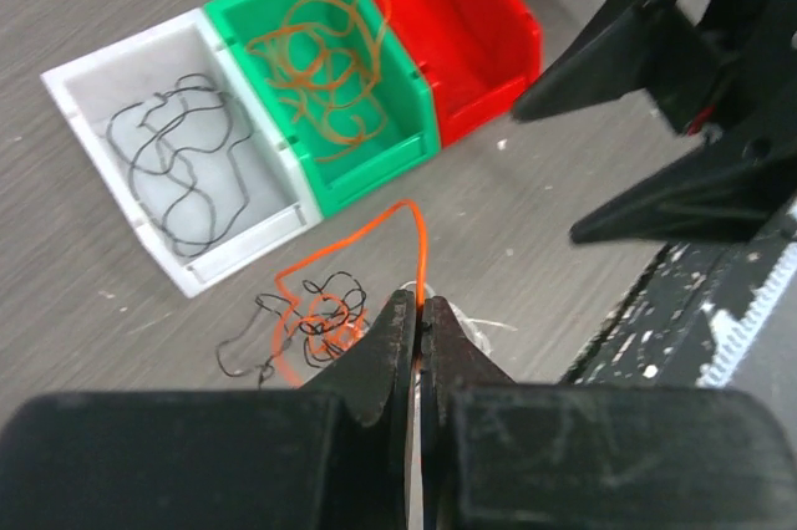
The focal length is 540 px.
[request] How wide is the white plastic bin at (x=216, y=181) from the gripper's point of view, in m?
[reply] My estimate is 0.120m.
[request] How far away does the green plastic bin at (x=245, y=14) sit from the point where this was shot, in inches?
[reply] It's 16.6in away.
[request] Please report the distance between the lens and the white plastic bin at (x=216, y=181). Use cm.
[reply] The camera is 45.5cm from the white plastic bin at (x=216, y=181).
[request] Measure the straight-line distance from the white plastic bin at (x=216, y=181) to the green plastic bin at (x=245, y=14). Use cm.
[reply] Somewhere around 13.7cm.
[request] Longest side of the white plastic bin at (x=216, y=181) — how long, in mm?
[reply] Probably 185mm.
